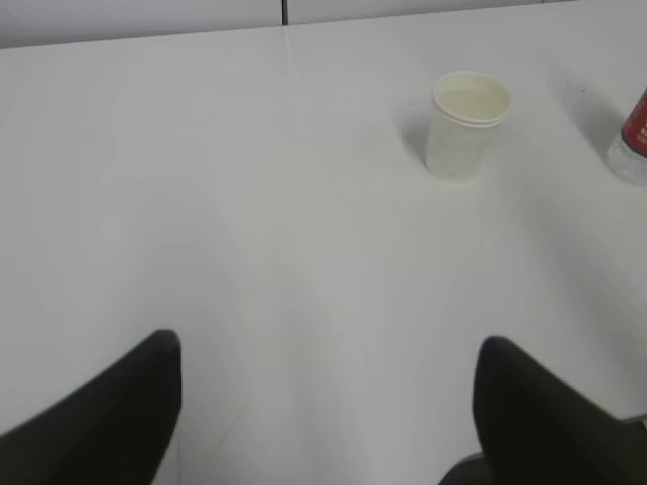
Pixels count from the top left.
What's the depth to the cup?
45.2 cm
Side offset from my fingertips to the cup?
right 12.8 cm
